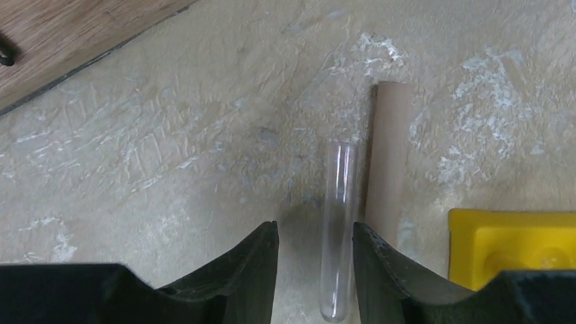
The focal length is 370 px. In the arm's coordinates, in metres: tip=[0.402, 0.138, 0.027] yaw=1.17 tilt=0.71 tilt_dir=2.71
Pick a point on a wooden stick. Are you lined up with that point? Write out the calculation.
Wooden stick: at (391, 125)
Where the gripper would land if lowered vertically: (314, 212)
Offset right in the image ≈ 0.033 m
Offset up in the image ≈ 0.038 m
Image right, in the arm's axes = (cos(yaw), sin(yaw)) = (cos(1.17), sin(1.17)) = (0.390, 0.921)
Image up, in the arm's axes = (-sin(yaw), cos(yaw)) = (-0.921, 0.390)
Move = offset right * image right + offset up * image up = 0.033 * (0.390, 0.921) + 0.038 * (-0.921, 0.390) = (-0.022, 0.045) m
Goal = tip + move = (0.402, 0.138) + (-0.022, 0.045) = (0.380, 0.183) m
Distance to move = sqrt((-0.022)^2 + 0.045^2) = 0.050 m
Lined up (within 0.02 m)? 0.050 >= 0.02, so no
